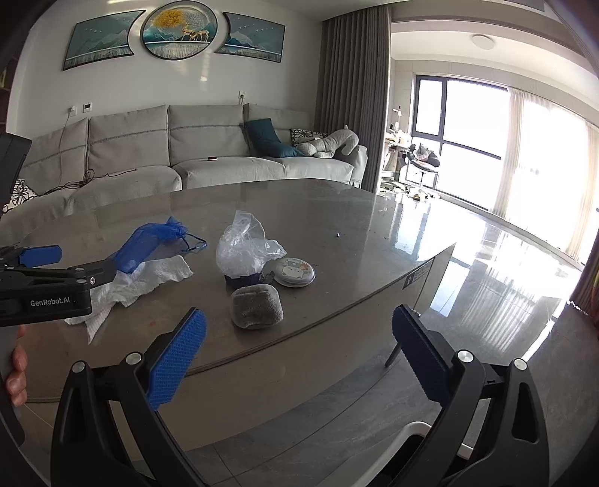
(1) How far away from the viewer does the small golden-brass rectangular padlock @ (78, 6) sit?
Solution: Not visible.
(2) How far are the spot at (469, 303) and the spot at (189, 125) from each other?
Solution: 7.5 feet.
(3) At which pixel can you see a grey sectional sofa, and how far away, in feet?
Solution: (210, 149), 5.6 feet
